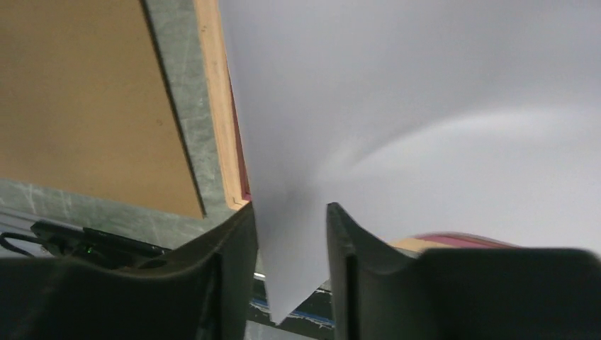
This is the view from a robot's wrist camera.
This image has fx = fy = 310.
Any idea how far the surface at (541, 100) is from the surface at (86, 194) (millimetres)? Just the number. 409
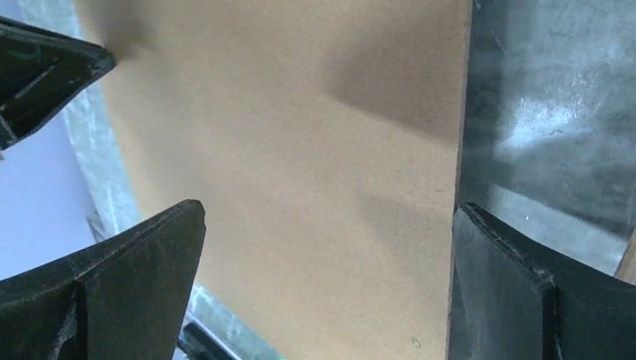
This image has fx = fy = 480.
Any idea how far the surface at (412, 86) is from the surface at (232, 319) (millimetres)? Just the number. 307
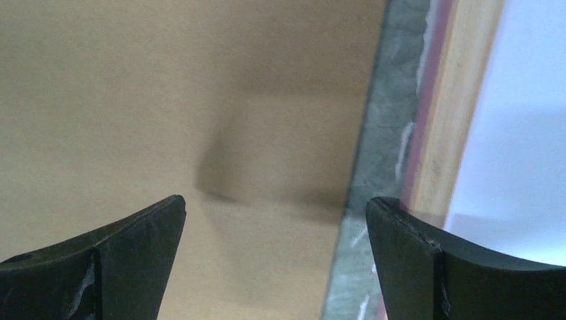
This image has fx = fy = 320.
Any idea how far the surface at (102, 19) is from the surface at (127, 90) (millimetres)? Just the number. 33
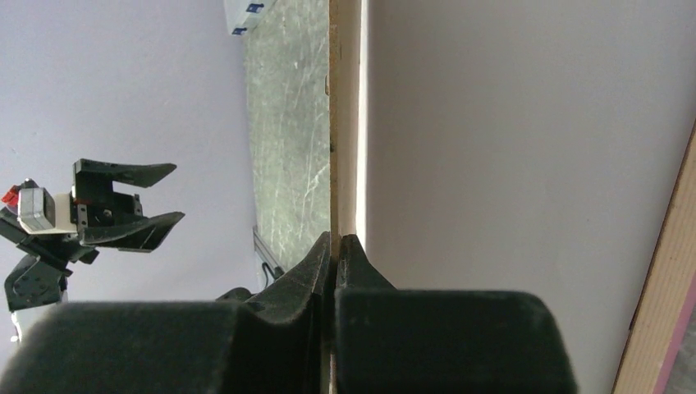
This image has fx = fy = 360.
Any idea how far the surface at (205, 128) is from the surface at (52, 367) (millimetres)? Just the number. 897
